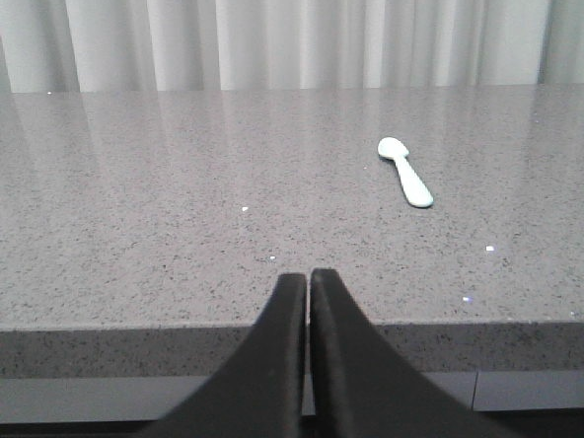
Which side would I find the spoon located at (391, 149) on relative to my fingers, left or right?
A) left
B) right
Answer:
B
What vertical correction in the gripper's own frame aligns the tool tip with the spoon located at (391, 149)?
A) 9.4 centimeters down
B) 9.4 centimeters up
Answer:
A
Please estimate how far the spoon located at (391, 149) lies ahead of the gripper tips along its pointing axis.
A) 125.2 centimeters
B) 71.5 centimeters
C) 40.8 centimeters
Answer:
C
